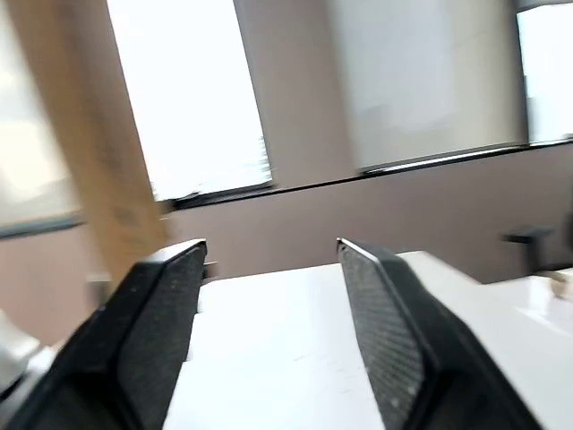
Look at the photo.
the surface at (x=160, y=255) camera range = 3.1 inches.
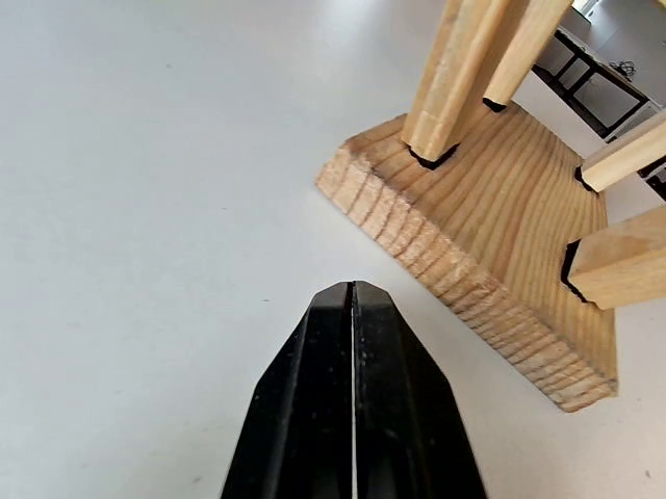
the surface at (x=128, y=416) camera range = 3.3 inches.
